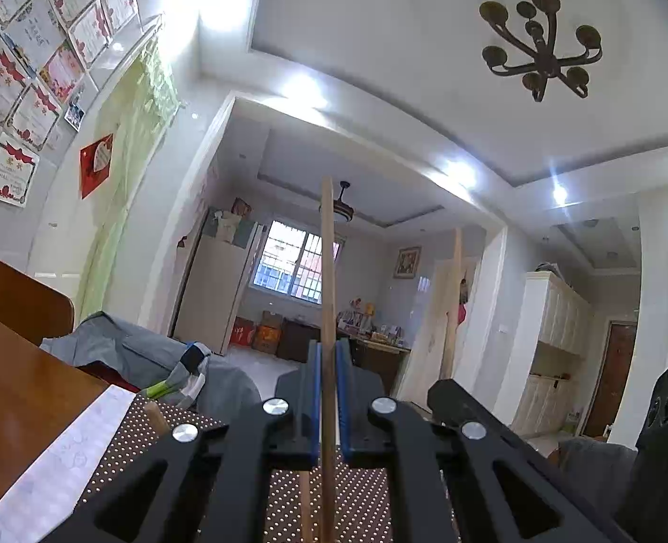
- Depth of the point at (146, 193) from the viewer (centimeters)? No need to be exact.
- 176 cm
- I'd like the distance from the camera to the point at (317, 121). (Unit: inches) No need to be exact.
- 86 in
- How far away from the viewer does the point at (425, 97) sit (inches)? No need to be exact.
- 71 in
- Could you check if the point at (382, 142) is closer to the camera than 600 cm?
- Yes
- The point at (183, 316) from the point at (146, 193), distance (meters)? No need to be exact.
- 1.85 m
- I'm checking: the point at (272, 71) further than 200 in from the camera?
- No
